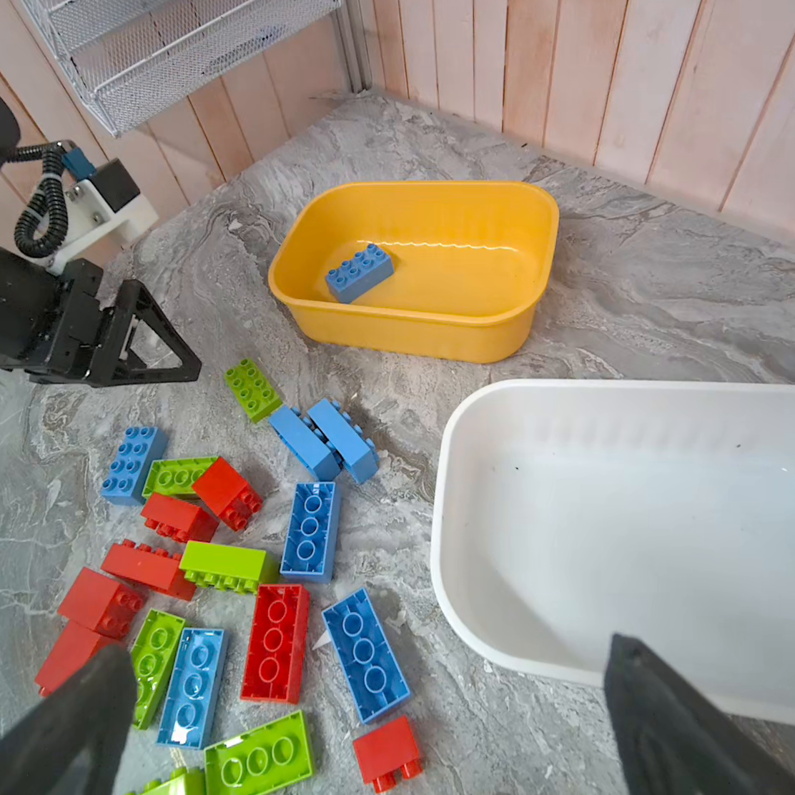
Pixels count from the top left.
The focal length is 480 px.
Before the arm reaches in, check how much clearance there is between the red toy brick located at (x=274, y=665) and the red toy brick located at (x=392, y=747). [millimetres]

46 mm

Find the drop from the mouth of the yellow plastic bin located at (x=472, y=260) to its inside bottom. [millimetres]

61 mm

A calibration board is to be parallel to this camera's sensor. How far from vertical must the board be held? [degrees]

53 deg

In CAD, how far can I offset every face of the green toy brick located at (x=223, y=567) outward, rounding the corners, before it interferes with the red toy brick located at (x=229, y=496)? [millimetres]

19 mm

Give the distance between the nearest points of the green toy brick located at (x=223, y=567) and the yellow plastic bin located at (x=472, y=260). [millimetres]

179 mm

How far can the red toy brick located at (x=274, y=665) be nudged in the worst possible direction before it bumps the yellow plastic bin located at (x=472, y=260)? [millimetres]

191 mm

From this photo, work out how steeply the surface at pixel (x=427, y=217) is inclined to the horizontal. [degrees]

81 deg

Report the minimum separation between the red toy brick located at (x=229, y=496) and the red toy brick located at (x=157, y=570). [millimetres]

39 mm

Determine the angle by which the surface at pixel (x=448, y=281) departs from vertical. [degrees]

89 deg

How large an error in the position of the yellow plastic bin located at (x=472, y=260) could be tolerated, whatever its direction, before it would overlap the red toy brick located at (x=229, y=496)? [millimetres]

125 mm

